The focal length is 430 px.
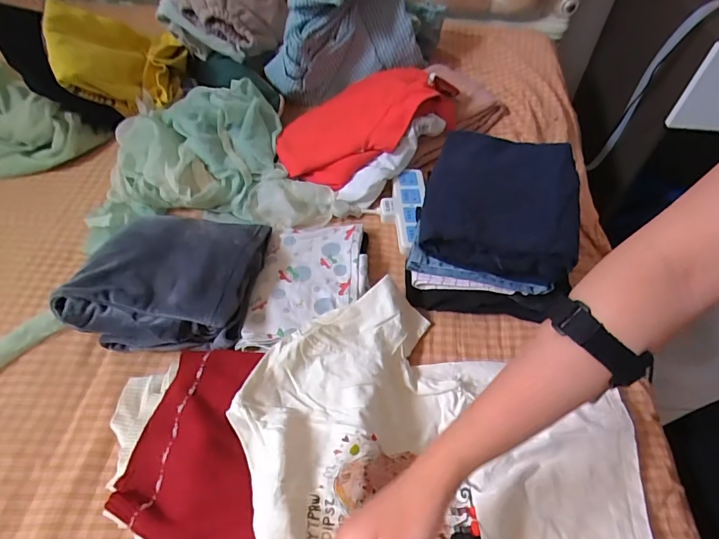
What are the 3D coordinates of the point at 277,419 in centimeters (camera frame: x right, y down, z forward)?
(-8.9, 16.5, 47.8)

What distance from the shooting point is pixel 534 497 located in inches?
18.81

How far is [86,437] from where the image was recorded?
547mm

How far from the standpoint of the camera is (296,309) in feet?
2.05

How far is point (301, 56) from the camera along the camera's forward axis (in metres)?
0.83

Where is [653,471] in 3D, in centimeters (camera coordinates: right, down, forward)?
(36.8, 25.3, 50.7)

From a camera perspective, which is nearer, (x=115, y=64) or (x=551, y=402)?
(x=551, y=402)

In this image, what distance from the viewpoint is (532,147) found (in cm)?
65.6

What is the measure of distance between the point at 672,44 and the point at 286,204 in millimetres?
877

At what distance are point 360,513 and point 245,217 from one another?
548 millimetres

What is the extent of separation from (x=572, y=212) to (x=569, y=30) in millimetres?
922

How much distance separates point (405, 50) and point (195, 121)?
492 mm

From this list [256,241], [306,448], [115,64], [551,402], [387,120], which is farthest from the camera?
[115,64]

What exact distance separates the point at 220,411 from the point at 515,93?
0.91m

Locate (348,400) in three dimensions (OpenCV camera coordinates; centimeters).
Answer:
(-1.2, 15.6, 51.2)

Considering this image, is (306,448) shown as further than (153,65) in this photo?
No

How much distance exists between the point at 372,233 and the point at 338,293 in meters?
0.16

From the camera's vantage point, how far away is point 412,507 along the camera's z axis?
30.0 centimetres

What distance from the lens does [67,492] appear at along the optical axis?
50.9 centimetres

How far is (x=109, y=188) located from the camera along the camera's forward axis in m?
0.76

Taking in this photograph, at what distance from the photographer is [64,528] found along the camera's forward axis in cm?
48.8

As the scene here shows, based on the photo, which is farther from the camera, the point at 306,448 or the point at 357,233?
the point at 357,233

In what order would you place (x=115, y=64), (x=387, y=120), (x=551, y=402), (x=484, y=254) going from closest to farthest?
(x=551, y=402) → (x=484, y=254) → (x=387, y=120) → (x=115, y=64)
